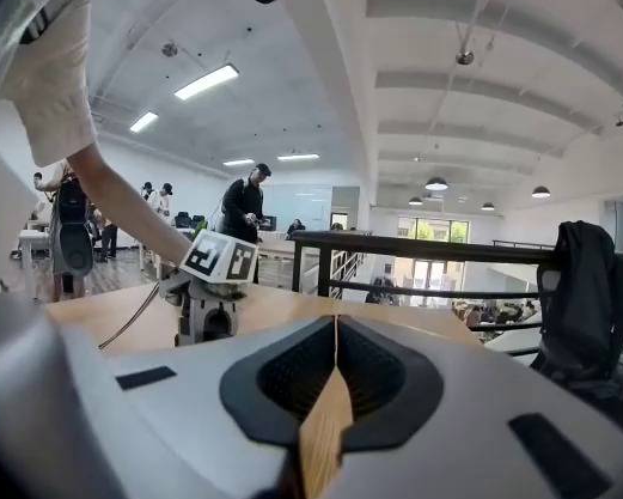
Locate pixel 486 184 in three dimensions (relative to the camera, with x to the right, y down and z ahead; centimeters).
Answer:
(670.6, -235.4, 481.9)

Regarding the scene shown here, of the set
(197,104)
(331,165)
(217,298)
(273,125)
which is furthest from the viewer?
(331,165)

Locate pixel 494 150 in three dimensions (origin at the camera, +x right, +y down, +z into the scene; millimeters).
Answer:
(5274, -2778, 3197)

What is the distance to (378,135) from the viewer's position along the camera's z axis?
13.797ft

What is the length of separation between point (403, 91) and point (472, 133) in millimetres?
2406

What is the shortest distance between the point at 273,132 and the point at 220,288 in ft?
19.906

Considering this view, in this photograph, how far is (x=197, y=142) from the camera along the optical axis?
5.530 m

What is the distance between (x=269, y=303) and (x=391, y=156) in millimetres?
6195

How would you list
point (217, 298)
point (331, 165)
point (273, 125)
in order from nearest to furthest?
point (217, 298) < point (273, 125) < point (331, 165)

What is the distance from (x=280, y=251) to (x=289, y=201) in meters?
5.025

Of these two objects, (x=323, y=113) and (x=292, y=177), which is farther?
(x=292, y=177)

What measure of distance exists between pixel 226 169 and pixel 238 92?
4.298m

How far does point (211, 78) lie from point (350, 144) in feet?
6.997

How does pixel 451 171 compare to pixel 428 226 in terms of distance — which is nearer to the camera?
pixel 451 171

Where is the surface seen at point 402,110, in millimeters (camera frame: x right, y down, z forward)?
(2011, -3136, 3071)

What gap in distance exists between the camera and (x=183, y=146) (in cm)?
516.0

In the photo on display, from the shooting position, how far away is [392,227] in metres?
6.946

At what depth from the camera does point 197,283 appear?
0.830 feet

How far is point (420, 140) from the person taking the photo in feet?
13.157

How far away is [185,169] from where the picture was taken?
18.493 ft

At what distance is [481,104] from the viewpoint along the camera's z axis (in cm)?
200.5

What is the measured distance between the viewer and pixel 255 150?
256.69 inches

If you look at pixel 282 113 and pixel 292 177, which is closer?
pixel 282 113
